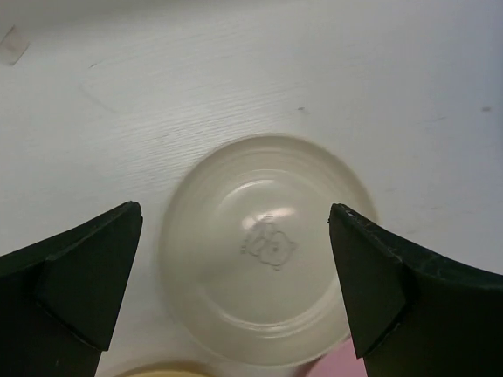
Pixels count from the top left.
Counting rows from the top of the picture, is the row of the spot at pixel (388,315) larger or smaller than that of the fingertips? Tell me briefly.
The row number is larger for the spot at pixel (388,315).
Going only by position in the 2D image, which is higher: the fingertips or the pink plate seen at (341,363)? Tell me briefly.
In the 2D image, the fingertips appear higher than the pink plate seen at (341,363).
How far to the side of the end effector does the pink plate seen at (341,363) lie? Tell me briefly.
9.3 cm right, approximately.
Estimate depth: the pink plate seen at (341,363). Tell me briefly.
About 31.4 cm.
